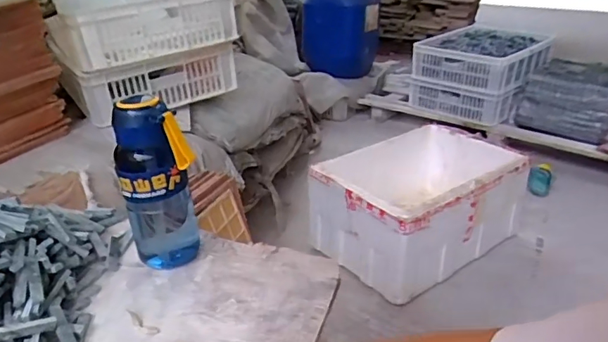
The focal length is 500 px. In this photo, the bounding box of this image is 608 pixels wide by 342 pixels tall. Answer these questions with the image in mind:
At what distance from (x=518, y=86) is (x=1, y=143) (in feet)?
5.27

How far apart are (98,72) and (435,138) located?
37.96 inches

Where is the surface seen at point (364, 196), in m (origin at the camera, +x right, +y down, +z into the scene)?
(0.146, 0.062, 1.223)

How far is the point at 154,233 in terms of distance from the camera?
0.68 m

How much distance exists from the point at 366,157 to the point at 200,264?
88.7 cm

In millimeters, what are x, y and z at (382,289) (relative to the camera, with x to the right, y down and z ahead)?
(192, 290, 1233)

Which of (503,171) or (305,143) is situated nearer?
(503,171)

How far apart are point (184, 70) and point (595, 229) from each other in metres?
1.24

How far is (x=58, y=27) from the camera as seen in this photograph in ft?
4.22

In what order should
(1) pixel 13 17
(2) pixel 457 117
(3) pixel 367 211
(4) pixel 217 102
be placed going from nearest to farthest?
(1) pixel 13 17
(3) pixel 367 211
(4) pixel 217 102
(2) pixel 457 117

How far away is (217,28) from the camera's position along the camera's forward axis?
1325 millimetres

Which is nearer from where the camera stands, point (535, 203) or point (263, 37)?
point (535, 203)

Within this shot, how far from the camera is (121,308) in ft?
1.93

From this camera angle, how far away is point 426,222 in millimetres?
1144

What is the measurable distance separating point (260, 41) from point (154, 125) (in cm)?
207.8

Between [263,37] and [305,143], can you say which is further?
[263,37]

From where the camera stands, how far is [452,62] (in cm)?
185.1

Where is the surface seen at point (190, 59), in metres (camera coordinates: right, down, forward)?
(-0.281, -0.275, 1.246)

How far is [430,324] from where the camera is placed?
120.2 centimetres

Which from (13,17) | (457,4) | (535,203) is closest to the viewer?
(13,17)

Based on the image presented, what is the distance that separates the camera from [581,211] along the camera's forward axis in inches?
60.67

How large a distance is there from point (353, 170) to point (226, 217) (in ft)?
1.61

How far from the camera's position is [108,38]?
43.71 inches
